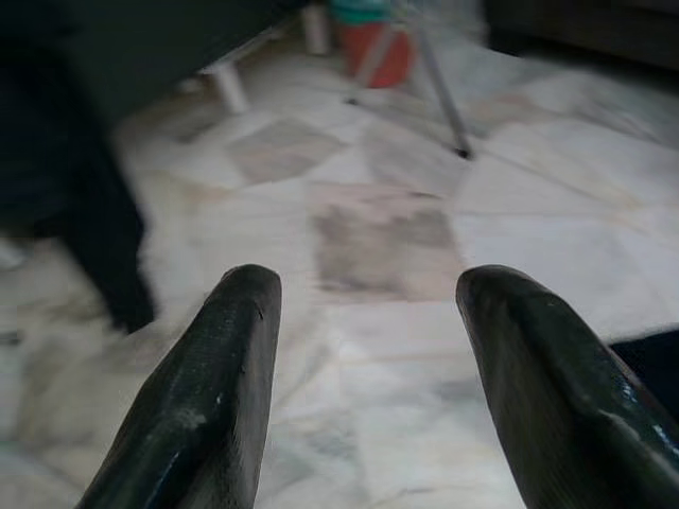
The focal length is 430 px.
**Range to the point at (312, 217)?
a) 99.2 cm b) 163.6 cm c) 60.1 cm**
a)

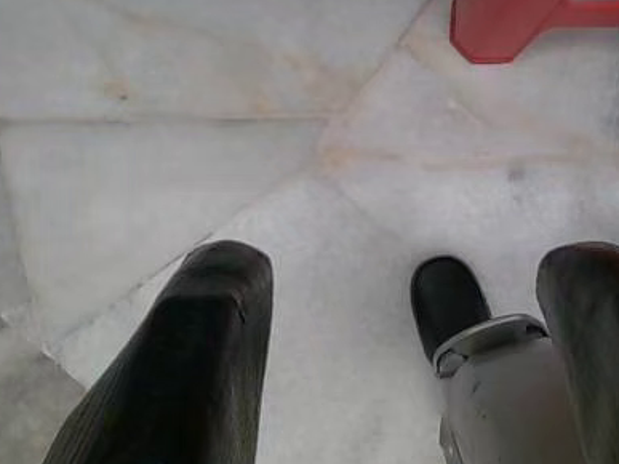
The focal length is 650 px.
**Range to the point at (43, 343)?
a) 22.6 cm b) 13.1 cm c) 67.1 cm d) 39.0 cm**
c)

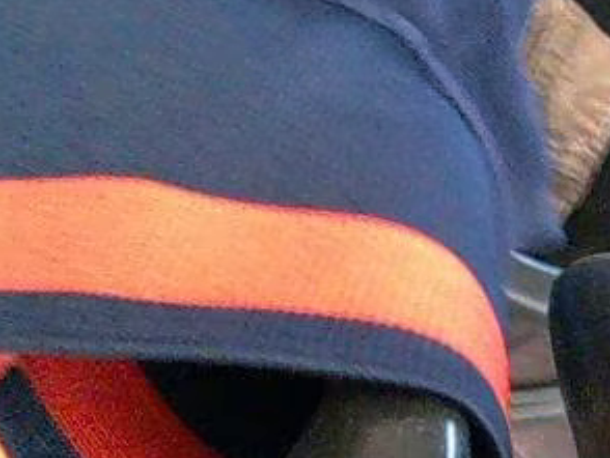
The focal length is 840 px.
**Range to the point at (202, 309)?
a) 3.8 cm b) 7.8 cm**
b)

